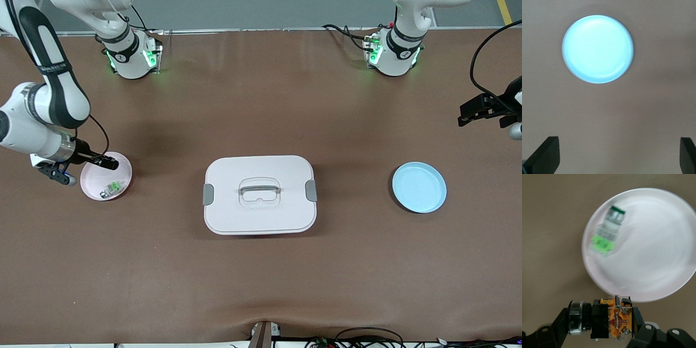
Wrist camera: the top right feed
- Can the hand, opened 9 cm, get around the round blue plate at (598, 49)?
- no
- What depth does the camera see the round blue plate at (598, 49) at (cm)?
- 57.0 cm
